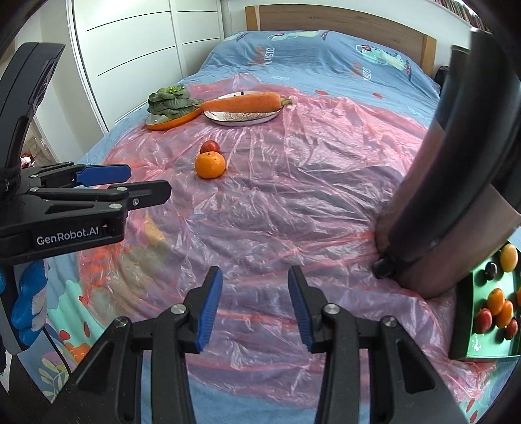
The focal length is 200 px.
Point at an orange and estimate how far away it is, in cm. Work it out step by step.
Location: (210, 164)
Endpoints: (194, 167), (225, 162)
Apparent size = √((225 − 194)² + (167 − 162)²) = 31 px
Real size ≈ 4.7 cm
Depth = focal length × real size / apparent size = 200 × 4.7 / 31 = 30.3 cm
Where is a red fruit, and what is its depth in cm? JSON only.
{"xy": [208, 146], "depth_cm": 30.6}
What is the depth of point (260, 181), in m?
0.270
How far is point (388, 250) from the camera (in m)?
0.176
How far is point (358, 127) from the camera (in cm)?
34.4
